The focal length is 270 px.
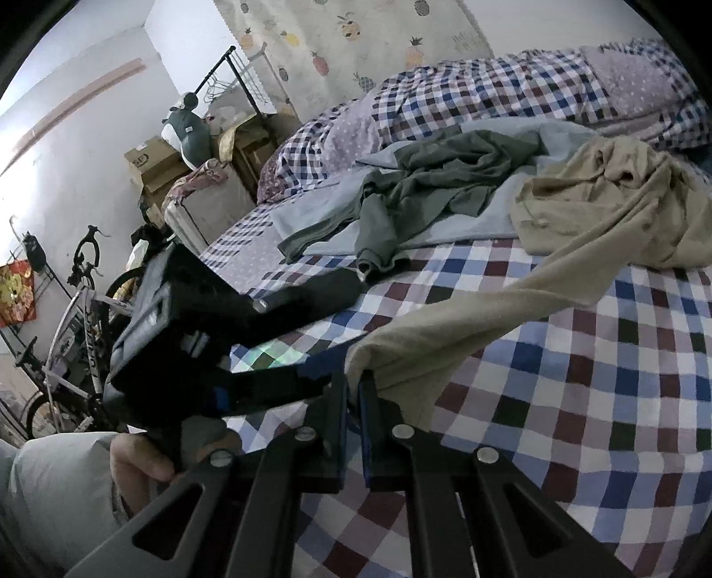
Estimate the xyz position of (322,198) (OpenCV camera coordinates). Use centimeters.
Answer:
(-7.8, -29.0, 68.2)

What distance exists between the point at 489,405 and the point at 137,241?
2.040 metres

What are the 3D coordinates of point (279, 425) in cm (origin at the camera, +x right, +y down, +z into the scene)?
(-6.2, 10.1, 21.7)

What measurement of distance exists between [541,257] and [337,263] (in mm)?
286

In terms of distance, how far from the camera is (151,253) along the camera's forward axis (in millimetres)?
1386

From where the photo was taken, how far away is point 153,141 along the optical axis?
119.6cm

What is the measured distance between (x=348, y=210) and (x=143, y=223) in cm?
185.1

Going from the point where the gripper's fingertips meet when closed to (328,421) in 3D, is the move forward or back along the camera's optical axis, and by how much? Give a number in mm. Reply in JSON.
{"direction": "back", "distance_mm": 45}

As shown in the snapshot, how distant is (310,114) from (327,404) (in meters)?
1.574

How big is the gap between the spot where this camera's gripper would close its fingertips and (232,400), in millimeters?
70

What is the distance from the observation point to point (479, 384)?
7.33 inches

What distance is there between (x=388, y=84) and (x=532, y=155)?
0.601 meters

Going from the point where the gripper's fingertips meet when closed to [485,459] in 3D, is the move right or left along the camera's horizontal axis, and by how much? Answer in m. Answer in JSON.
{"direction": "right", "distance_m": 0.037}

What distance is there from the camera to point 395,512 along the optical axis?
133 mm

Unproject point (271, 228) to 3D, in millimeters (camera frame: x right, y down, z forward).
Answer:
(-228, -228, 731)

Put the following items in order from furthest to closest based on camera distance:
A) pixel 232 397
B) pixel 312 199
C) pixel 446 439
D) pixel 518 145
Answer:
pixel 312 199, pixel 518 145, pixel 446 439, pixel 232 397

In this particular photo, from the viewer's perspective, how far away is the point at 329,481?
0.064m

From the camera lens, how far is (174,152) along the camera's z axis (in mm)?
1227

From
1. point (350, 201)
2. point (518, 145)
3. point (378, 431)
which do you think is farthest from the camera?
point (350, 201)

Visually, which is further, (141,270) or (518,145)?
(141,270)

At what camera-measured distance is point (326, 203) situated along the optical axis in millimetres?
607

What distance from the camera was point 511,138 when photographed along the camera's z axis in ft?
1.026

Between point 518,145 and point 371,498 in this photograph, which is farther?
point 518,145

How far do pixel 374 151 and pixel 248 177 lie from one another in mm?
961

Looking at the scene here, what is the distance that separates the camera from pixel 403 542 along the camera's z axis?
0.116m

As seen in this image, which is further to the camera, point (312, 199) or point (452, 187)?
point (312, 199)

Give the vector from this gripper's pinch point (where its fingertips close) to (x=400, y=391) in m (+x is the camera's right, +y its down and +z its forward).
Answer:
(0.024, 0.006, 0.007)
